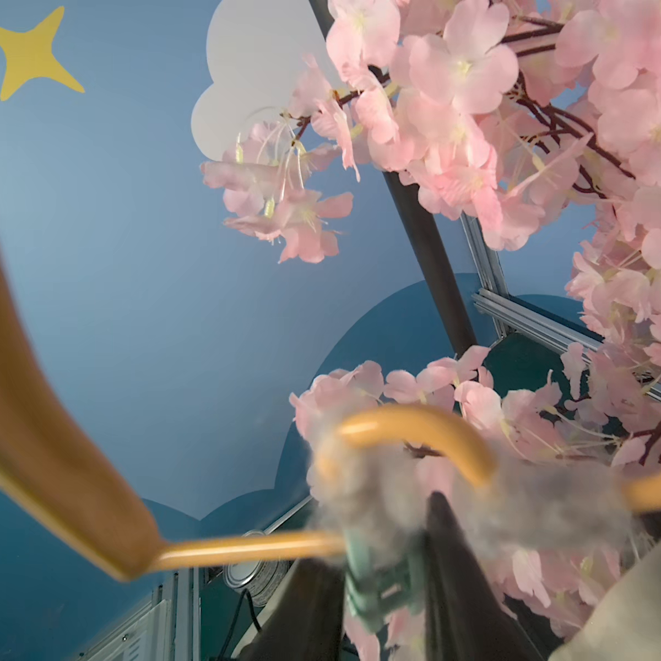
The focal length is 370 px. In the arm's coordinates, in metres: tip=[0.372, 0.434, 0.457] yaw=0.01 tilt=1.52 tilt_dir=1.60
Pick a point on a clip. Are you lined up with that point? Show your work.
Clip: pixel (377, 584)
Going straight down, the gripper lands at: (380, 521)
Gap right in the image ≈ 0.003 m
Gap up in the image ≈ -0.019 m
Image right, in the arm's axes = (cos(yaw), sin(yaw)) = (cos(0.01), sin(0.01)) = (1.000, 0.010)
Image up, in the arm's axes = (-sin(yaw), cos(yaw)) = (-0.010, 1.000)
Move = gap right · image right + gap up · image up = 0.003 · (1.000, 0.010) + (-0.019) · (-0.010, 1.000) = (0.003, -0.019) m
Goal = tip + move = (0.372, 0.434) + (0.003, -0.019) = (0.375, 0.415) m
Distance to move = √(0.003² + (-0.019)²) = 0.019 m
Lined up (within 0.02 m)? 0.019 < 0.02, so yes
